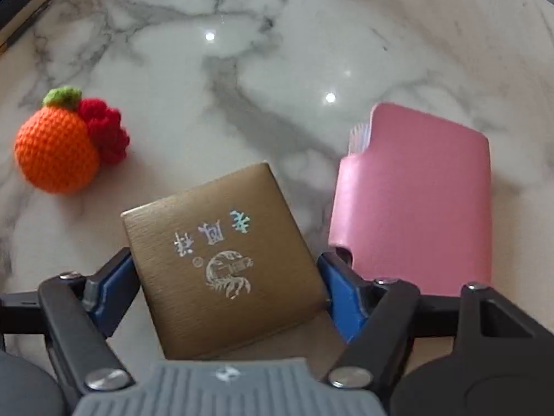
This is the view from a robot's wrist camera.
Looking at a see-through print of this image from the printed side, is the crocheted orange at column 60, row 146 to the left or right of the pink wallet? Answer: Left
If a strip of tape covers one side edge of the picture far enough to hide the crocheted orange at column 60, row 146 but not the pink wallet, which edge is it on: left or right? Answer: Left
